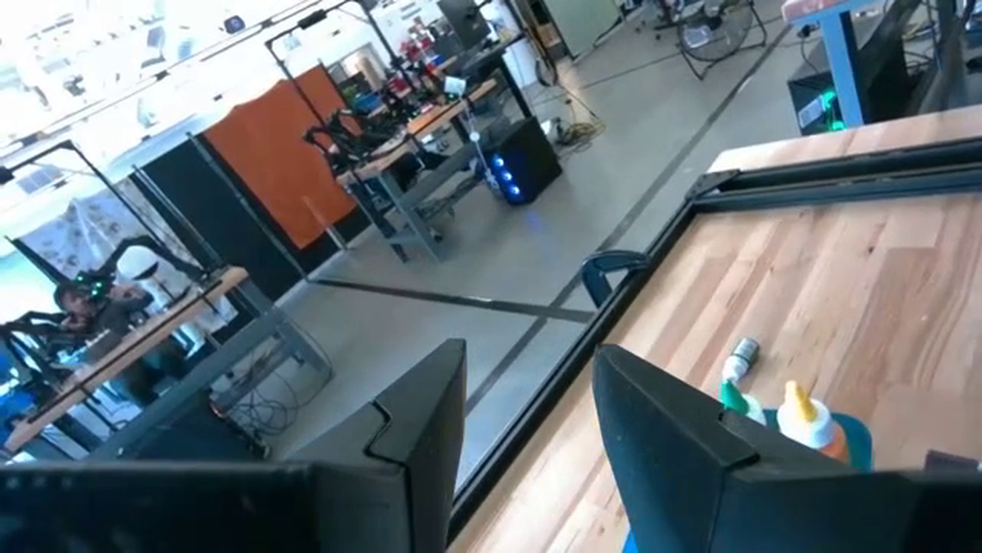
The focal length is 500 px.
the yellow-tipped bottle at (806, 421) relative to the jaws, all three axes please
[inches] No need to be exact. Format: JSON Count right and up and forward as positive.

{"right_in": 7, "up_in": -5, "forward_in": 6}

